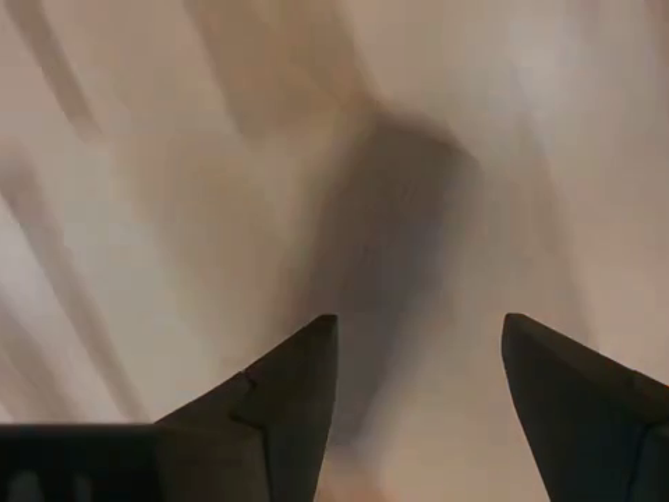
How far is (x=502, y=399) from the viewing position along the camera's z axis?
15.8 centimetres

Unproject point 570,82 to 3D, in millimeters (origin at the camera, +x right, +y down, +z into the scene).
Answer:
(73, -52, 133)

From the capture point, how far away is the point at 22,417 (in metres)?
0.184

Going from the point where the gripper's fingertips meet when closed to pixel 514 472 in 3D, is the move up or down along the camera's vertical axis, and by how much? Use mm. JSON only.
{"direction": "down", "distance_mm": 64}

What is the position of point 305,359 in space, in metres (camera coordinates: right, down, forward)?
(-0.005, 0.019, 0.080)

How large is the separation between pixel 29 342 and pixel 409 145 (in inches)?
6.07

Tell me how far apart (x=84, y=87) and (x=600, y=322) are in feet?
0.615

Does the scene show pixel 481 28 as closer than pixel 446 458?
Yes

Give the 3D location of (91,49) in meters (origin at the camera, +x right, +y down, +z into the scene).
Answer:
(-0.076, -0.063, 0.149)

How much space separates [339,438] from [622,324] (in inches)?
4.31

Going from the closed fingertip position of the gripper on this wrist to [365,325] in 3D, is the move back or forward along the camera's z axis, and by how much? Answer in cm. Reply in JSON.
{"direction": "forward", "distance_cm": 5.1}

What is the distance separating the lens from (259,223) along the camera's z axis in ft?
0.509

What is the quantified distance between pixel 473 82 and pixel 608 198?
0.189ft

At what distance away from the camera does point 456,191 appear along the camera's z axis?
0.144 meters

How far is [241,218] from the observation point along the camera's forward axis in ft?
0.510

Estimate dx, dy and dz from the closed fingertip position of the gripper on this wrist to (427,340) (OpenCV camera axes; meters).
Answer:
(0.012, 0.012, 0.049)

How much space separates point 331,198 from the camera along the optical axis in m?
0.150

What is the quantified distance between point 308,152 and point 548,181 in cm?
7.8

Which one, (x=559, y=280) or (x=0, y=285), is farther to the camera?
(x=0, y=285)

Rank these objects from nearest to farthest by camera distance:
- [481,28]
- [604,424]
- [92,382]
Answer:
[604,424] → [481,28] → [92,382]

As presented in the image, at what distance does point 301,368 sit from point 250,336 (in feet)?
0.302

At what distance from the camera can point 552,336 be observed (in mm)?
87

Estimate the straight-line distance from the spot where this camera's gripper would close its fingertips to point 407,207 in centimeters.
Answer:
5.2

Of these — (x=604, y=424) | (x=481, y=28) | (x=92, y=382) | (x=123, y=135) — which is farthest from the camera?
(x=92, y=382)

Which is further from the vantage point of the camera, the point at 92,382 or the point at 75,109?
the point at 92,382

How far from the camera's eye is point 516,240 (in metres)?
0.145

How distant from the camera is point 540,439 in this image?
0.083m
